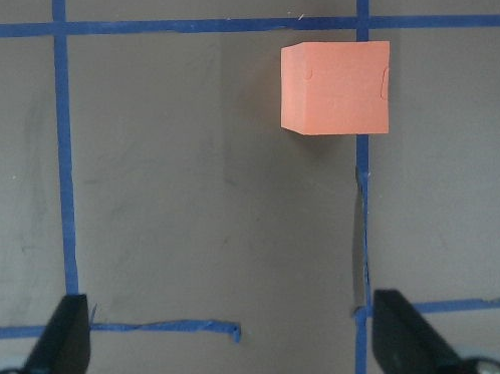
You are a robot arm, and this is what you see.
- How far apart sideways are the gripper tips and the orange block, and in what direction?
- 0.080 m right
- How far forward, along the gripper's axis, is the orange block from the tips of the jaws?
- 0.157 m
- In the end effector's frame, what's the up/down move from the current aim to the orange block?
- 0.078 m up
